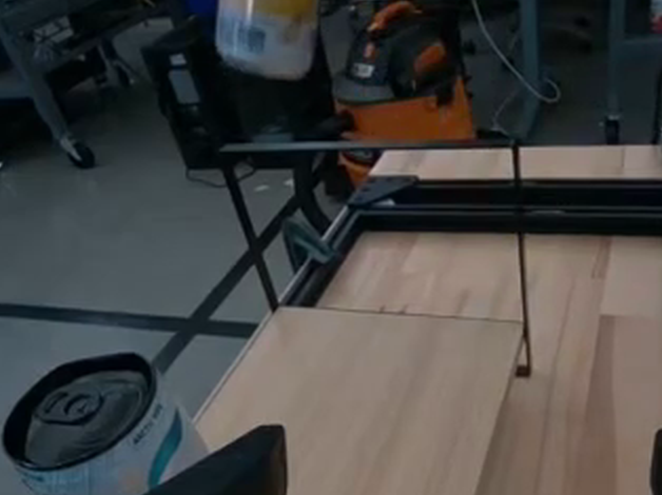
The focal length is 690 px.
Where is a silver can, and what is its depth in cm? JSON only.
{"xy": [93, 447], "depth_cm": 22.4}
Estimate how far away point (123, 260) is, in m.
2.605
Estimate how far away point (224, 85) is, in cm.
284.0
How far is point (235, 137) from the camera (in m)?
2.973
